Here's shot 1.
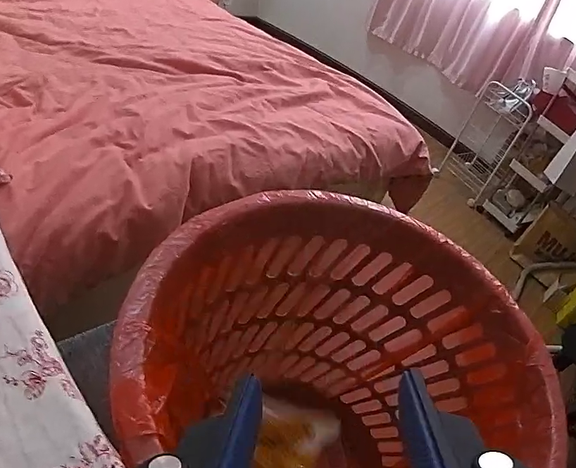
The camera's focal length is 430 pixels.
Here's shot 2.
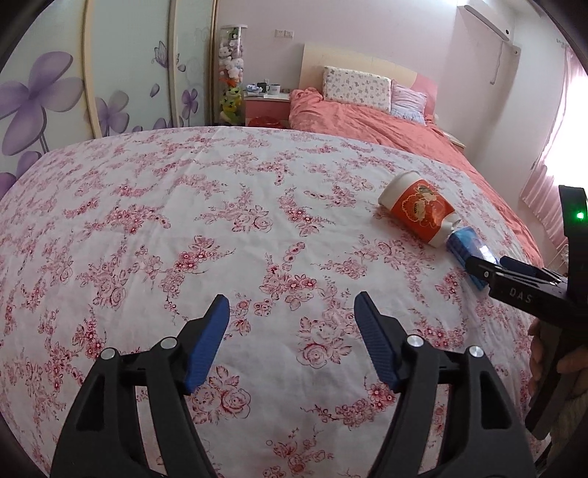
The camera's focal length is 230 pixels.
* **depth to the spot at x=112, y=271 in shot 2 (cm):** 15
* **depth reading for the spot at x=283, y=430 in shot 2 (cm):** 10
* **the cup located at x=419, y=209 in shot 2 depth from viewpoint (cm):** 21
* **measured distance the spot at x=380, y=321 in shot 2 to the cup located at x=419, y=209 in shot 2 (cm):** 17
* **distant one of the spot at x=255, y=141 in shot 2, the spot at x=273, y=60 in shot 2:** spot at x=273, y=60 in shot 2
